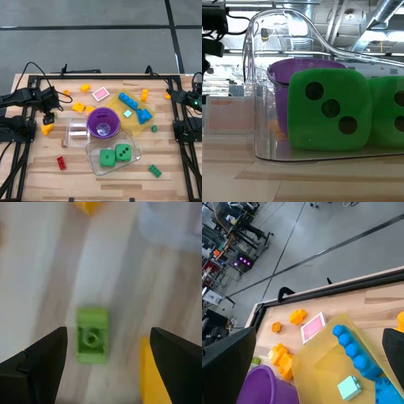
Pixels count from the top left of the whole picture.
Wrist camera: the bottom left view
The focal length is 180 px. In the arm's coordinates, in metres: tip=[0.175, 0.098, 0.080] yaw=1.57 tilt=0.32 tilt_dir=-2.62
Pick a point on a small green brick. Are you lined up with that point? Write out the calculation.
Small green brick: at (91, 336)
Going straight down, the gripper lands at: (117, 316)
Offset right in the image ≈ -0.026 m
Offset up in the image ≈ -0.020 m
Image right, in the arm's axes = (cos(yaw), sin(yaw)) = (cos(1.57), sin(1.57)) = (0.001, 1.000)
Image up, in the arm's axes = (-sin(yaw), cos(yaw)) = (-1.000, 0.001)
Move = offset right × image right + offset up × image up = -0.026 × (0.001, 1.000) + (-0.020) × (-1.000, 0.001) = (0.020, -0.026) m
New position = tip + move = (0.175, 0.098) + (0.020, -0.026) = (0.195, 0.072) m
Length of the move = √(0.020² + (-0.026)²) = 0.033 m
Lined up (within 0.02 m)? 0.033 ≥ 0.02, so no
